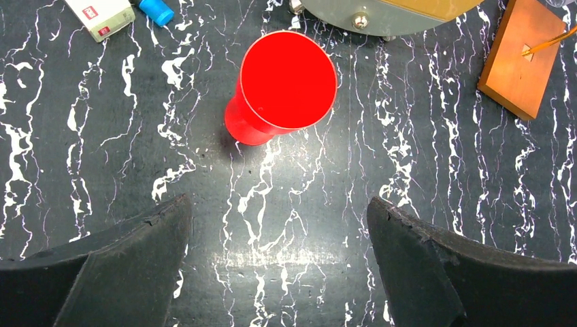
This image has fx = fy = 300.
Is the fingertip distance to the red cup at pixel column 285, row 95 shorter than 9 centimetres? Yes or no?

No

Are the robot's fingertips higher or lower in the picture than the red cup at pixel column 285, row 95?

Lower

